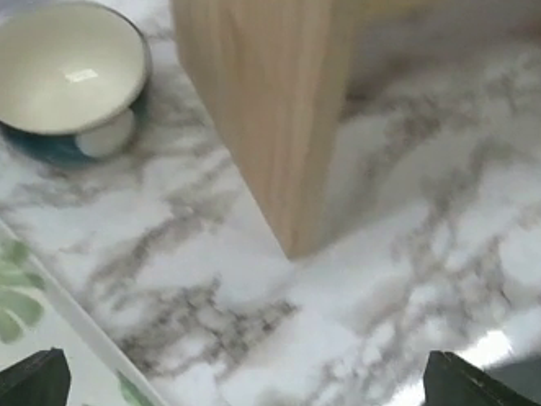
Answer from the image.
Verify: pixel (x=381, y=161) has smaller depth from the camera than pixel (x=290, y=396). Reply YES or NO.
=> NO
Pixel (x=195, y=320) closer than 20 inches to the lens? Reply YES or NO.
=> YES
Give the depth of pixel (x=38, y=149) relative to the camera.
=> 16.4 inches
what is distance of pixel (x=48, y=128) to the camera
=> 17.7 inches
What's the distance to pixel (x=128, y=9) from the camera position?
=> 21.3 inches
